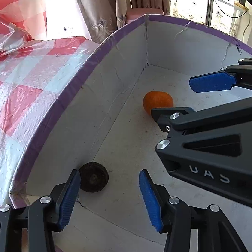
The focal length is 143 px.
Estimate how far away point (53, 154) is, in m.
0.122
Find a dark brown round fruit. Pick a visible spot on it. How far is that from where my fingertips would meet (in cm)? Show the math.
Where the fingertips would meet: pixel (108, 175), depth: about 13.1 cm
Dark brown round fruit: pixel (94, 177), depth: about 17.2 cm
Forward = object depth - fingertip depth = 17.2 - 13.1 = 4.1 cm
Right of the fingertips: about -1.8 cm
Down from the fingertips: about 1.3 cm
Total distance = sqrt(forward^2 + right^2 + down^2) = sqrt(4.1^2 + (-1.8)^2 + 1.3^2) = 4.7 cm
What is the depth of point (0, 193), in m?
0.090
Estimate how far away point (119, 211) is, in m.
0.167
